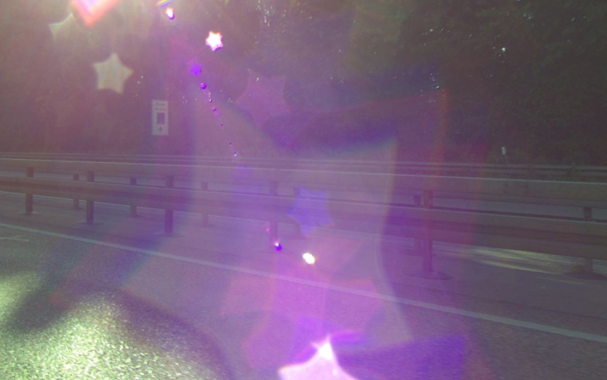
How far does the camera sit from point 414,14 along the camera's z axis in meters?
22.9

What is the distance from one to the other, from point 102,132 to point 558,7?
25.7 metres

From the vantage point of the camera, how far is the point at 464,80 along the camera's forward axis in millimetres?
23078

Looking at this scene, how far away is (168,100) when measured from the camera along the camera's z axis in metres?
32.6

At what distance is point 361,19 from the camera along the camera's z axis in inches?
957

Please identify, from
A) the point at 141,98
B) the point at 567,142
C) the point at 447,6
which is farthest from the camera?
the point at 141,98

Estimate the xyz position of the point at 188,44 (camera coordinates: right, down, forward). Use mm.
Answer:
(-6848, -8375, 32966)

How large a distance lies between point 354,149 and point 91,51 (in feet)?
62.7

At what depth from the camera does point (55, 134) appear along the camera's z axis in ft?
120

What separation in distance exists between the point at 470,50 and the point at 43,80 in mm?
32199

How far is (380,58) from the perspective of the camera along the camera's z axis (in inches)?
978

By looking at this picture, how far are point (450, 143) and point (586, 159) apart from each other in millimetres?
4505

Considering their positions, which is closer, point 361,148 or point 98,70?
point 361,148

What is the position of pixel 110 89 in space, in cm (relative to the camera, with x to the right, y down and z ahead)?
(-1118, -559, 3158)

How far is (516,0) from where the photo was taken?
20240mm

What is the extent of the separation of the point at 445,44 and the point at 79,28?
2651 centimetres

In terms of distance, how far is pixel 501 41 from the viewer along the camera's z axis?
822 inches

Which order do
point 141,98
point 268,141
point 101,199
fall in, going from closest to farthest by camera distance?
1. point 101,199
2. point 268,141
3. point 141,98

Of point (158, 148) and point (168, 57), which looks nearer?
point (158, 148)

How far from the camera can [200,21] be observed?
28604 millimetres

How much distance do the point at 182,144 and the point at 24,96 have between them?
633 inches

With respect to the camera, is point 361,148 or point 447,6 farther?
point 361,148

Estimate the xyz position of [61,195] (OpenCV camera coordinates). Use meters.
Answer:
(-4.21, 0.11, 9.55)
